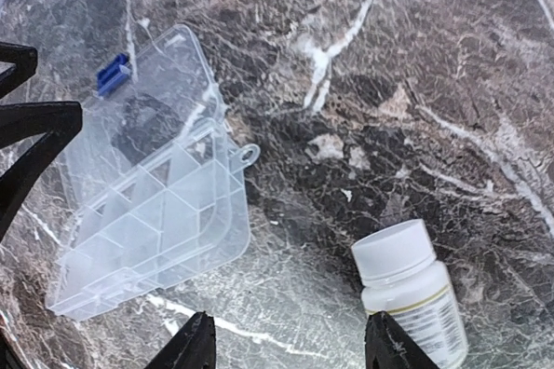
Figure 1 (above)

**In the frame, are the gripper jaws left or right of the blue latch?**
right

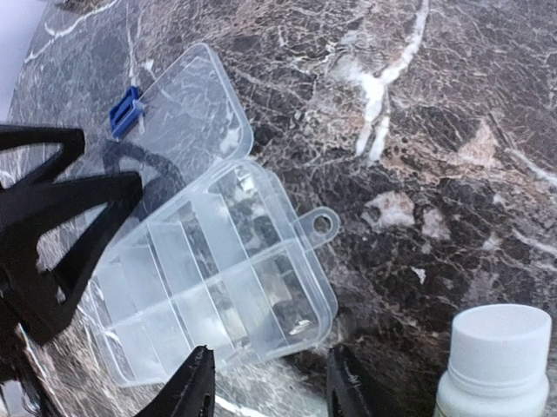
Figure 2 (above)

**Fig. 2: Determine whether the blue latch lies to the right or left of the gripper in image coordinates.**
left

